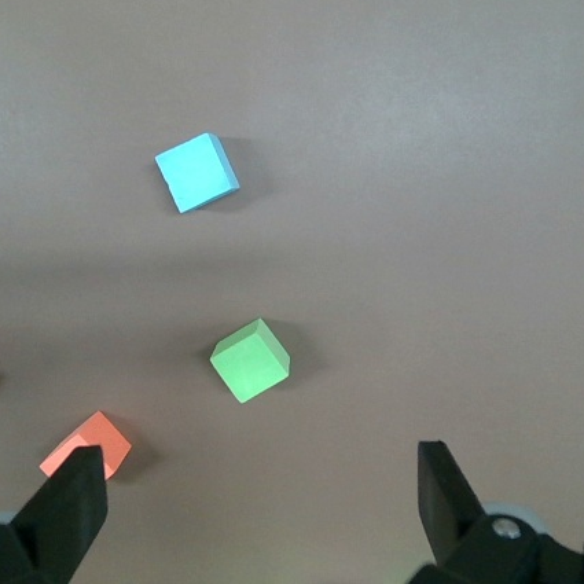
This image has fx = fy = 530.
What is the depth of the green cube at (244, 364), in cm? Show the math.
Real span ≈ 7.1 cm
Endpoints: (223, 377), (280, 343)
Span in the image = √((280 - 223)² + (377 - 343)²) = 66 px
Distance from the camera = focal length × real span / span in the image = 530 × 7.1 / 66 = 57.0 cm
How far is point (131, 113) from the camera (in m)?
0.577
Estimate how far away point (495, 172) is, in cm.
57.8
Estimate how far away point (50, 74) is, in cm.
57.2
